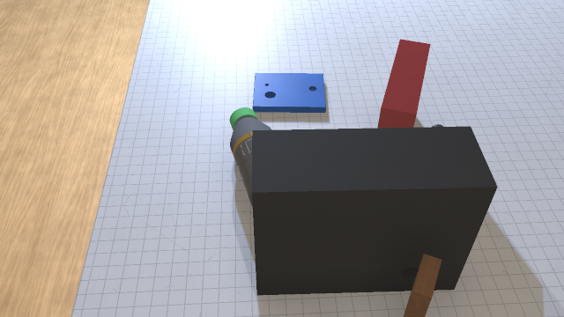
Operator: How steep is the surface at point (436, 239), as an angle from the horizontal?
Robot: 90°.
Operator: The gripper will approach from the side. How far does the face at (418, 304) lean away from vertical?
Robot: 0°.
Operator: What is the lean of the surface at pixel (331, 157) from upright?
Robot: 90°.
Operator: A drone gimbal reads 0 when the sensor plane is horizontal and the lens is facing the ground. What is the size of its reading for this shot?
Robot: 46°.
